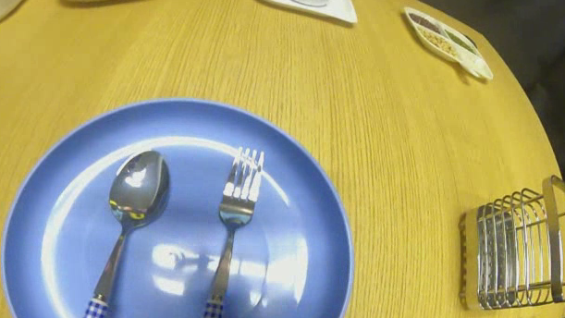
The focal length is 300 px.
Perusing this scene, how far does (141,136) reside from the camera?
18.8cm

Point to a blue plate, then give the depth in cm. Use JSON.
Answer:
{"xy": [305, 247], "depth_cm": 17.7}

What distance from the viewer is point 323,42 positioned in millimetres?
328

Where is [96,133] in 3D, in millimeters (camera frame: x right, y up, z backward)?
(-116, 24, -168)

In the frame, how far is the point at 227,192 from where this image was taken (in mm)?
186

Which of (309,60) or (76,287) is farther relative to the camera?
(309,60)

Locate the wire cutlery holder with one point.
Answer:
[523,247]

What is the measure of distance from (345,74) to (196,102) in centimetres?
17.0

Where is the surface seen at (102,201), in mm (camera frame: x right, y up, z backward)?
(-110, -26, -161)

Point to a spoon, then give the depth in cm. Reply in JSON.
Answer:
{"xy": [118, 247], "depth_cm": 14.7}

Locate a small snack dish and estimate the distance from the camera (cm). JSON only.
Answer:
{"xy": [448, 42], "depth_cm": 41.2}

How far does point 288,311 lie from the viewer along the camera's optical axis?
151mm

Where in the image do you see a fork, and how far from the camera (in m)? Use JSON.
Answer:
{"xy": [224, 263], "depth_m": 0.160}

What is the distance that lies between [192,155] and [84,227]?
3.48 inches

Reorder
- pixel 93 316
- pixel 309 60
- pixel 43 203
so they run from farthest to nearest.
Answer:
pixel 309 60 → pixel 43 203 → pixel 93 316

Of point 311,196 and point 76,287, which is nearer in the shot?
point 76,287

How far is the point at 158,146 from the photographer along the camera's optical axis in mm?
191

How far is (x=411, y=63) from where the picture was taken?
36.0 centimetres

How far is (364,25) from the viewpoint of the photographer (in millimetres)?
391

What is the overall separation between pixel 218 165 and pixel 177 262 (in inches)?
3.04

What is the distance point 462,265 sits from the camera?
8.29 inches

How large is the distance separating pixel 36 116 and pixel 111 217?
0.453ft
